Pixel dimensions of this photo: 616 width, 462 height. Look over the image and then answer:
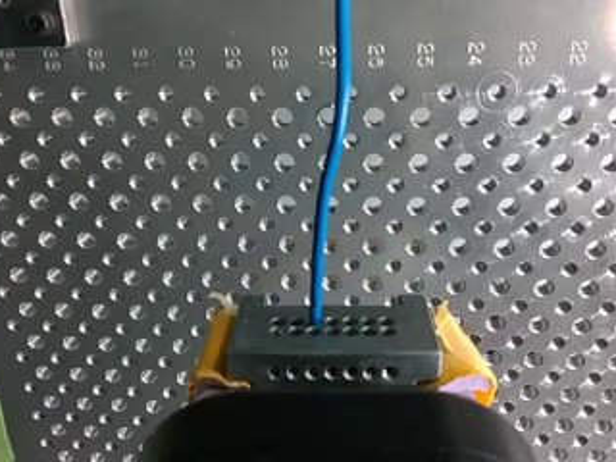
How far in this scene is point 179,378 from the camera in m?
0.32

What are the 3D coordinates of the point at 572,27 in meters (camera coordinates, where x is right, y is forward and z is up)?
(0.104, 0.228, 0.079)

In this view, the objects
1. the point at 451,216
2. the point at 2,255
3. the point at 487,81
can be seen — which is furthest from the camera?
the point at 2,255

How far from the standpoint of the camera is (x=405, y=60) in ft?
0.79

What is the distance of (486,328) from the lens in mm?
283

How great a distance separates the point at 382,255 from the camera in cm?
27.4

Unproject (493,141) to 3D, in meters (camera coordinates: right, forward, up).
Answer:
(0.080, 0.249, 0.038)

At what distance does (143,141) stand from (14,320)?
0.13 metres

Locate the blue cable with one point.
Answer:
(328, 193)

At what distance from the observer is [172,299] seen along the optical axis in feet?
0.97

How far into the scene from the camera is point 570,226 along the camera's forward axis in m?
0.26

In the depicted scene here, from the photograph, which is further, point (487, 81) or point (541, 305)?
point (541, 305)

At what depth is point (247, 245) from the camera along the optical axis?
11.12 inches

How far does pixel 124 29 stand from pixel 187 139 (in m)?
0.05

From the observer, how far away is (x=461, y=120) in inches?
9.70

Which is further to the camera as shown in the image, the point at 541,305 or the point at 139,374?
the point at 139,374

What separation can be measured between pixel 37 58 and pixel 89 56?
0.077 feet

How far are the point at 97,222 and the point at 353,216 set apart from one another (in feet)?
0.41
